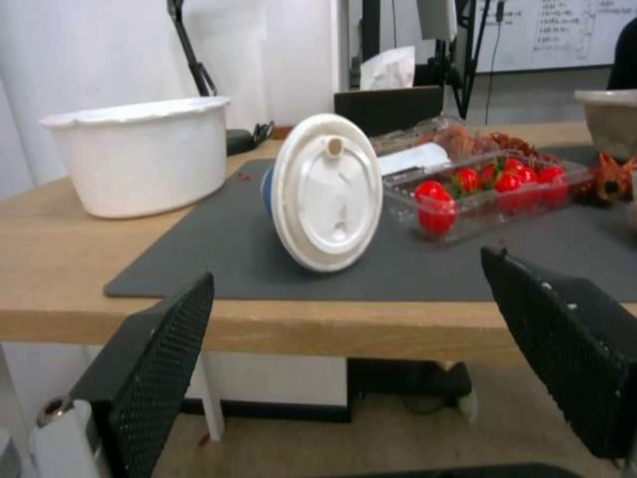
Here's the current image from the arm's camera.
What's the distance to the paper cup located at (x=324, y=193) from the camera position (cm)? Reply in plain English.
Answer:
The estimated depth of the paper cup located at (x=324, y=193) from the camera is 23.1 cm.
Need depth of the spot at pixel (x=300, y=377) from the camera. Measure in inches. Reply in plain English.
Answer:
The depth of the spot at pixel (x=300, y=377) is 43.8 in.
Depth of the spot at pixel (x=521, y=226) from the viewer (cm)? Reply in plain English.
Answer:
The camera sees the spot at pixel (x=521, y=226) at a depth of 30.5 cm.
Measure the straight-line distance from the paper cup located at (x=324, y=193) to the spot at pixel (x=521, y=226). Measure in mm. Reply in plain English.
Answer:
The paper cup located at (x=324, y=193) and the spot at pixel (x=521, y=226) are 203 mm apart.
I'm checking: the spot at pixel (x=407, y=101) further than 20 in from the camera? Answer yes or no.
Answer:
yes
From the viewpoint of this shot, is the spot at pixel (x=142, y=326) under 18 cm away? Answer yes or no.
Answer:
yes
